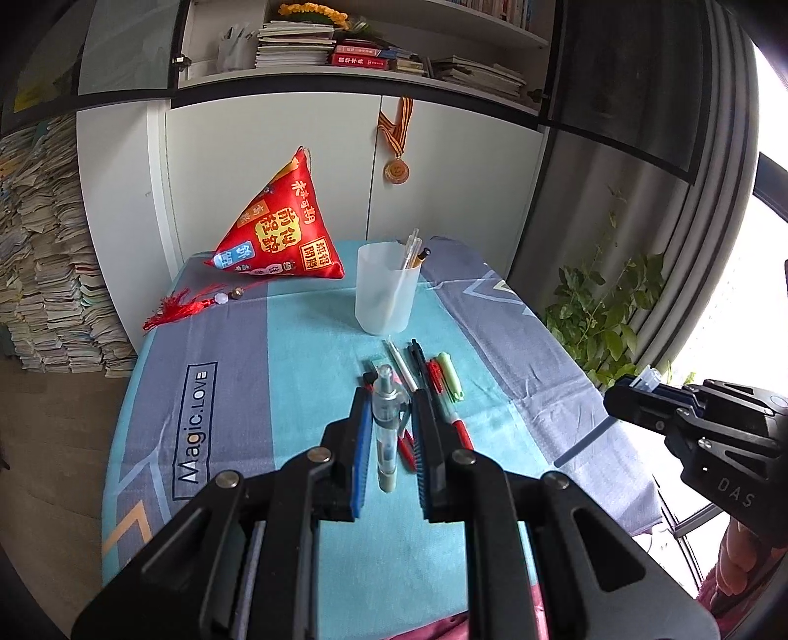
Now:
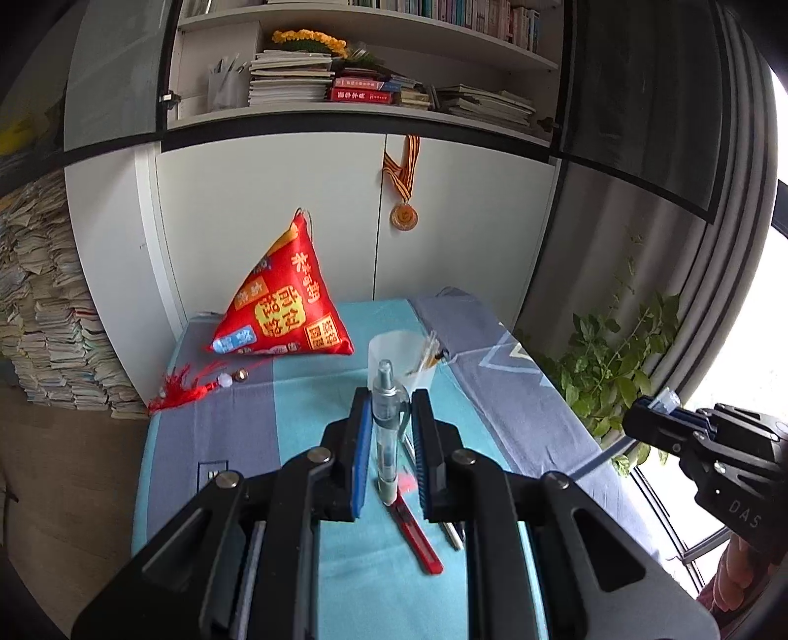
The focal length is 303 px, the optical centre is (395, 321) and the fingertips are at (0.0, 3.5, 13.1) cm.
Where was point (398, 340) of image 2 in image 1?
[385, 249]
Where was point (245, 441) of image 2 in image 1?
[236, 345]
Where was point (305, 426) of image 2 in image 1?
[295, 332]
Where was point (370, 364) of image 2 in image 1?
[359, 276]
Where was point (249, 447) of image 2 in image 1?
[239, 350]
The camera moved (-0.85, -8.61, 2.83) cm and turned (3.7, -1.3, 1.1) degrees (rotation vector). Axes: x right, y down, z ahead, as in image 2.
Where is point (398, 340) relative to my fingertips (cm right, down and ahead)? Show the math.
In image 1: (385, 249)
Lens distortion: small
Without the rotation = (385, 249) rotated by (-3.7, 1.3, -1.1) degrees = (391, 270)
Parallax in y = 270 − 340 = -70 px
Pixels from centre = 270 − 321 = -51 px
Depth = (focal length × move down − pixels from centre × move ahead) / parallax = (303 × (-8.61) − (-51) × 2.83) / (-70) = (-2608.83 − (-144.33)) / (-70) = -2464.5 / (-70) = 35.2 cm
Right of the camera = (x − centre x) × depth / focal length = (398 − 395) × 35.2 / 303 = 0.3 cm
Down from the camera = (y − centre y) × depth / focal length = (340 − 321) × 35.2 / 303 = 2.2 cm
Offset = (right, down, depth) − fingertips = (0.3, 2.2, 35.2) − (0.0, 3.5, 13.1) = (0.3, -1.3, 22.1) cm
Between the fingers? no
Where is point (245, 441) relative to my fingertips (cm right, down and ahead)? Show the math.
In image 1: (236, 345)
Lens distortion: too large to triangulate
Depth by eye ≈ 30.1 cm
Right of the camera ≈ -17.5 cm
Down from the camera ≈ 14.0 cm
Offset = (right, down, depth) − fingertips = (-17.5, 14.0, 30.1) − (0.0, 3.5, 13.1) = (-17.5, 10.5, 17.0) cm
Between the fingers? no
